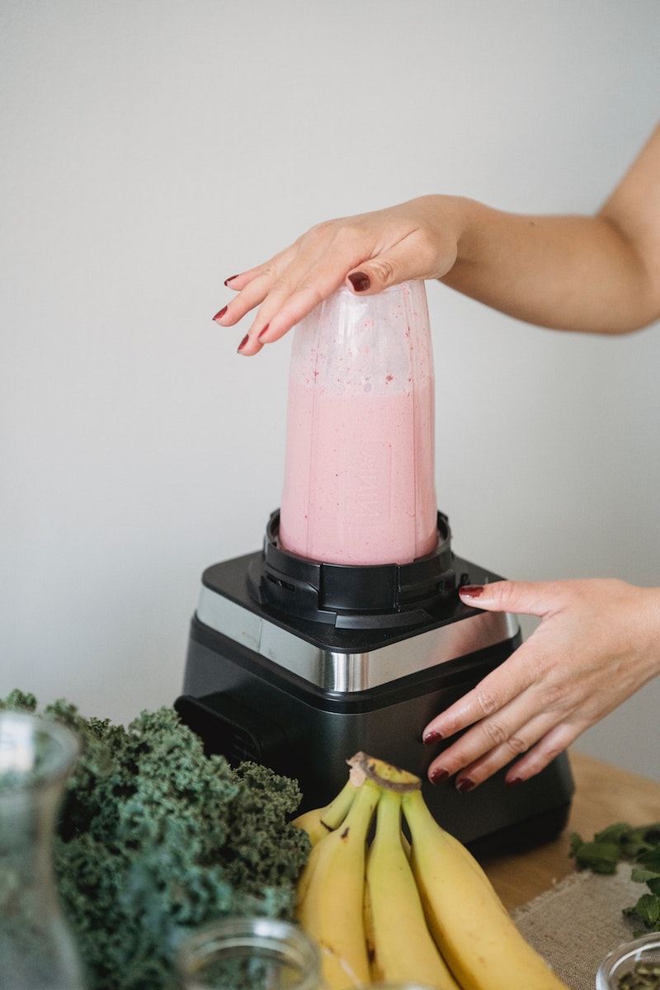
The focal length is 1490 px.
In this image, the depth of the blender at 357,586 is roughly 38.1 in.
To fit around the blender at 357,586, the fingers should spread 7.6 in.
From the lens, the black blender base at 365,724 is about 36.6 in away.
The actual length of the black blender base at 365,724 is close to 10.3 in.
As the crow flies, the blender at 357,586 to the black blender base at 365,724 is 3.6 in.
At its longest, the blender at 357,586 measures roughly 13.9 in.
